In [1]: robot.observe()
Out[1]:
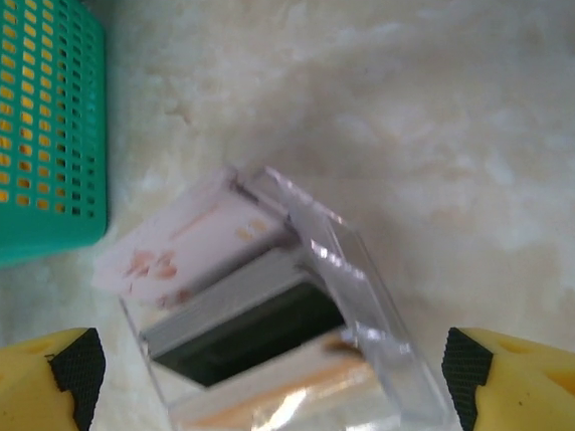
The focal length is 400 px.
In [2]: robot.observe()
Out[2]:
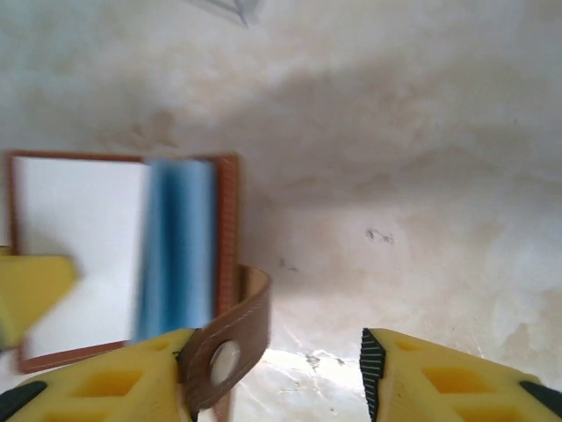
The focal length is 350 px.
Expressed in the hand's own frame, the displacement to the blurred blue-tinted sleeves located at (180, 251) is 0.04 metres left, 0.00 metres up and 0.05 metres forward.
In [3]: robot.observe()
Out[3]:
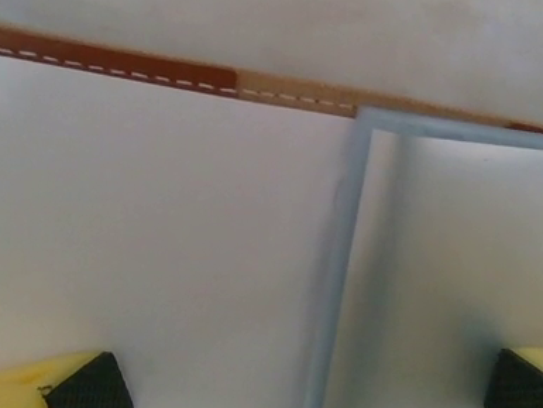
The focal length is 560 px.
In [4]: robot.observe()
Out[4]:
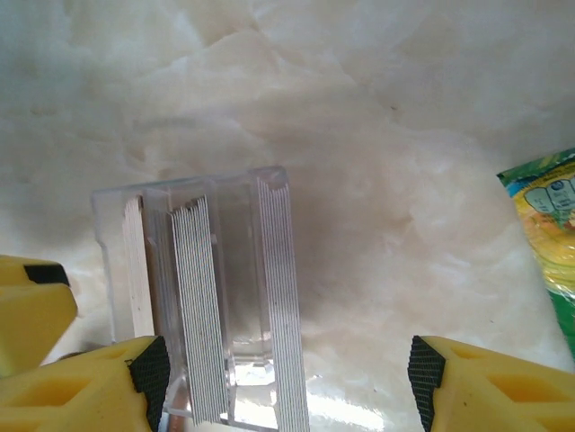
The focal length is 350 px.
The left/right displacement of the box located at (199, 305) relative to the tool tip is 0.03 metres left.
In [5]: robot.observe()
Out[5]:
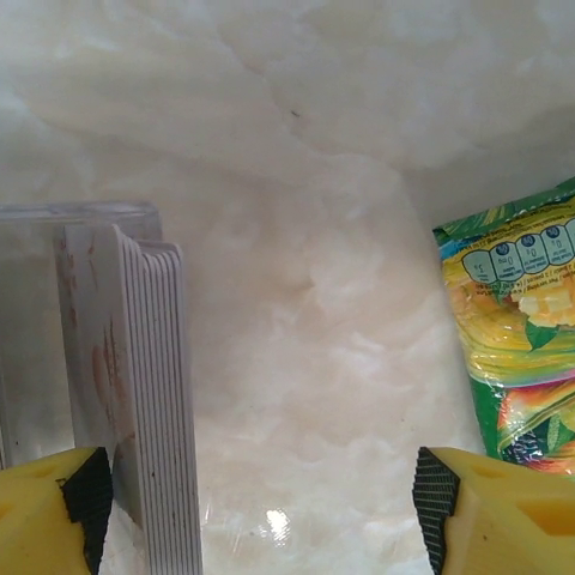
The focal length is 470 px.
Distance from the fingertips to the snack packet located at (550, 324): 0.11 metres.
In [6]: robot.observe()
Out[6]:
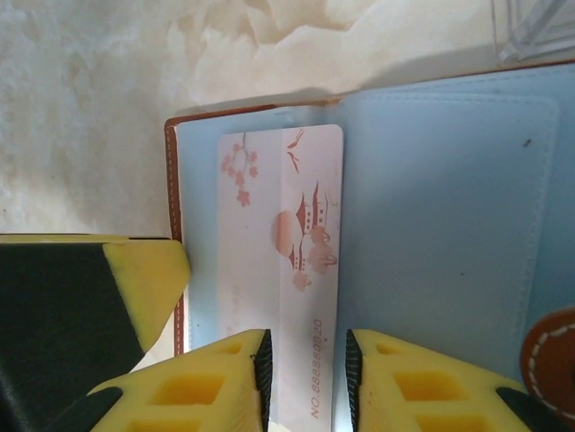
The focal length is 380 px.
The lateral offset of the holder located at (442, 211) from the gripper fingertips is 0.03 metres right.
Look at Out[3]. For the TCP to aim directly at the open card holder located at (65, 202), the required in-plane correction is 0.04 metres left and 0.03 metres up.
